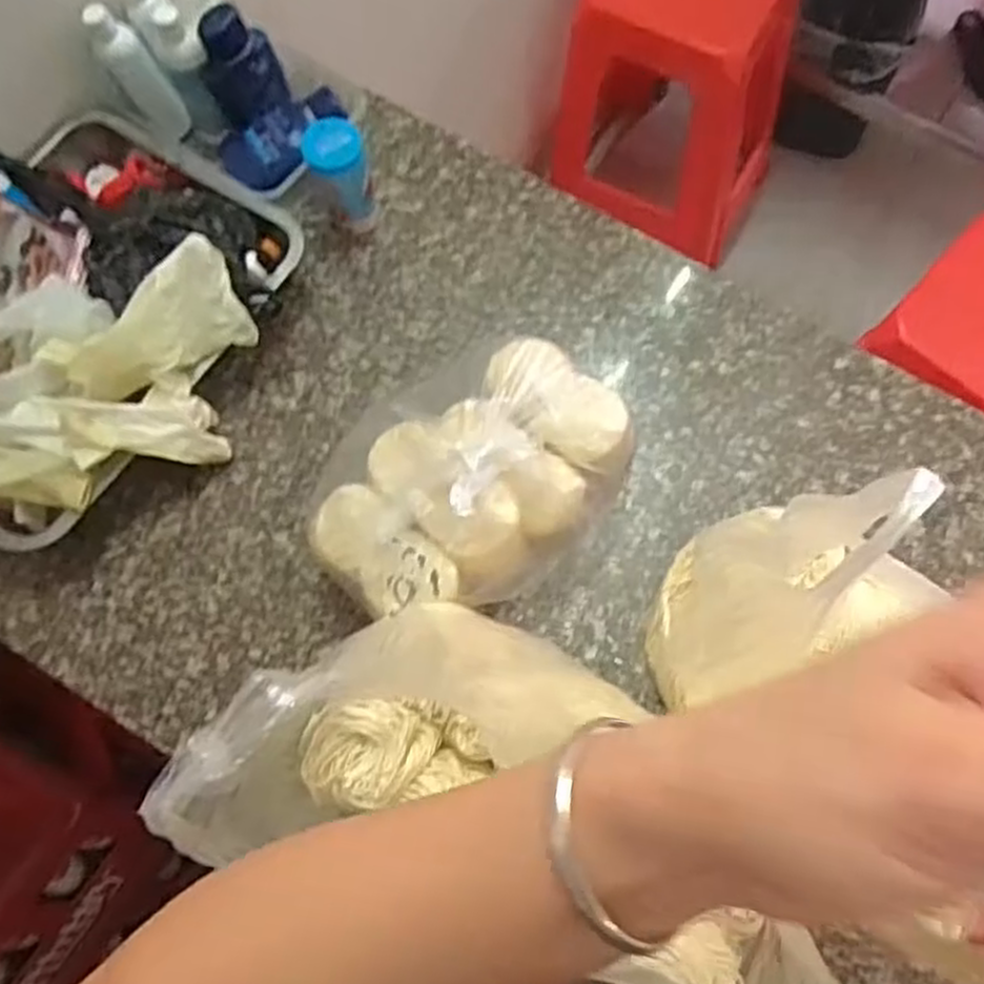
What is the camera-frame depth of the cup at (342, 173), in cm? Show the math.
Edges: (326, 117), (357, 231)
Physical span across the line of sight ≈ 10.3 cm
Span in pixels = √((357 - 326)² + (231 - 117)²) = 118 px
Focal length ≈ 840 px
Depth = focal length × physical span / span in pixels = 840 × 10.3 / 118 = 73.3 cm
